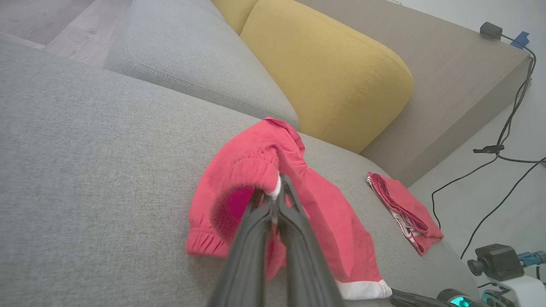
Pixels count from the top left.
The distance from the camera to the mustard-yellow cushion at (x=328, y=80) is 0.736 m.
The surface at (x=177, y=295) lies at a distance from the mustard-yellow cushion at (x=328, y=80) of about 0.753 m.
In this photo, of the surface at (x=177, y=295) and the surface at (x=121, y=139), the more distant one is the surface at (x=121, y=139).
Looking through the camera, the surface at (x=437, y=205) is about 0.915 m away.
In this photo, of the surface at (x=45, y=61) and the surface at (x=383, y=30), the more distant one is the surface at (x=383, y=30).
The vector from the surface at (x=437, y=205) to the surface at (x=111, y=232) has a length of 1.159 m.
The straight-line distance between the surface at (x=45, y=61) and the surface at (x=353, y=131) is 0.791 m.
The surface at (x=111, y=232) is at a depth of 0.147 m.
